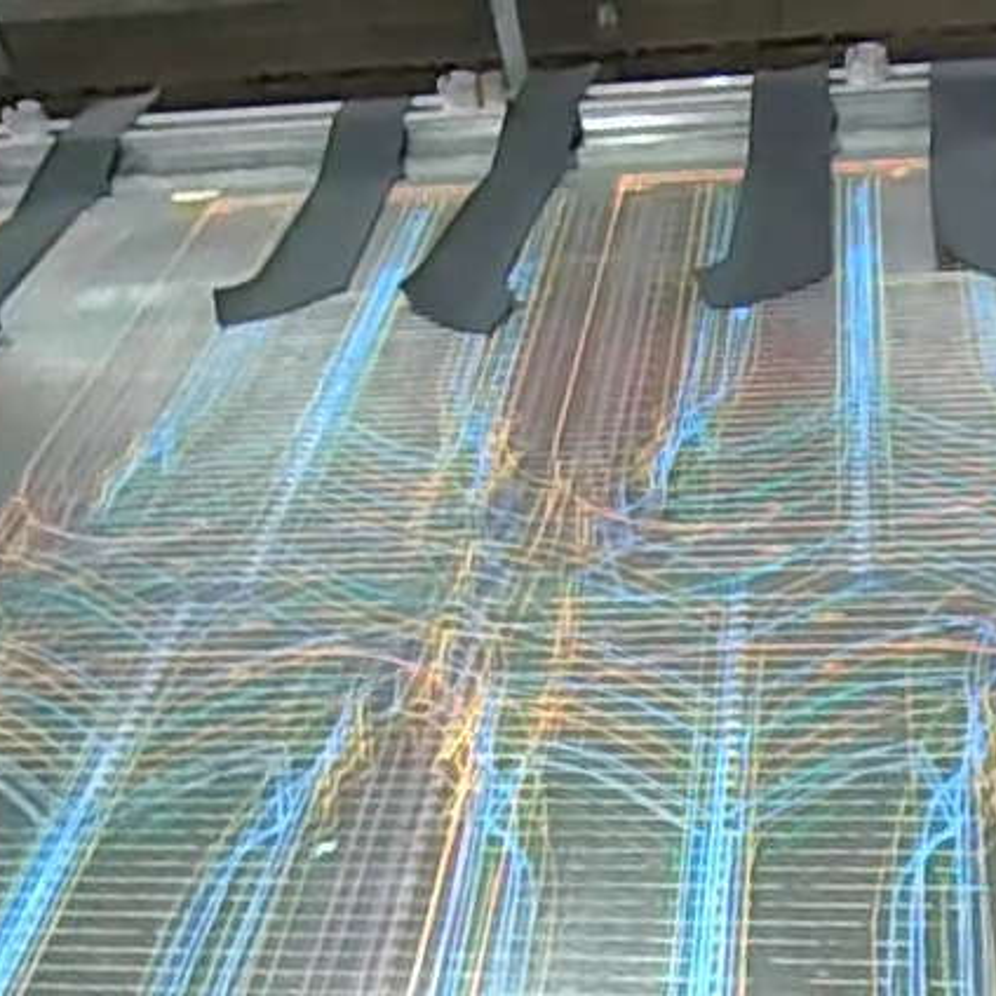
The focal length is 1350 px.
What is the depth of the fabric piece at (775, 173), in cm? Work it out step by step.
Endpoints: (764, 70), (757, 303)
True size ≈ 19.8 cm
Size in the image = √((764 − 757)² + (303 − 70)²) = 233 px
Depth = focal length × true size / size in the image = 1350 × 19.8 / 233 = 114.7 cm
